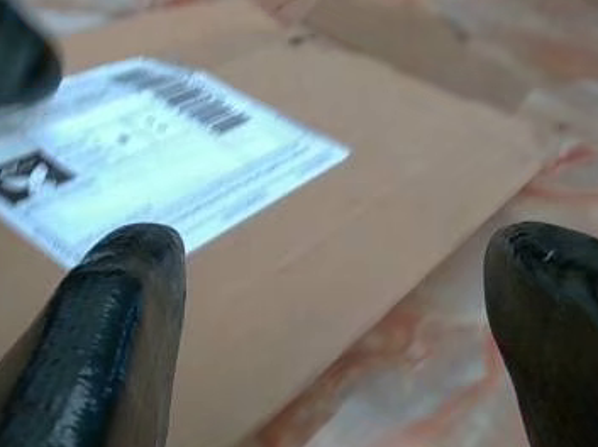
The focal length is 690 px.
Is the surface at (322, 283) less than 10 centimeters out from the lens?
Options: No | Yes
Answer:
No
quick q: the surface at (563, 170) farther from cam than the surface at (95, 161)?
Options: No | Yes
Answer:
Yes
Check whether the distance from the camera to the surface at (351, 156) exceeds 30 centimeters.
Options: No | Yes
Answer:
No
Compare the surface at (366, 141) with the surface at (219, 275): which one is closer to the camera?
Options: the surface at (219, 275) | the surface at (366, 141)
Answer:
the surface at (219, 275)
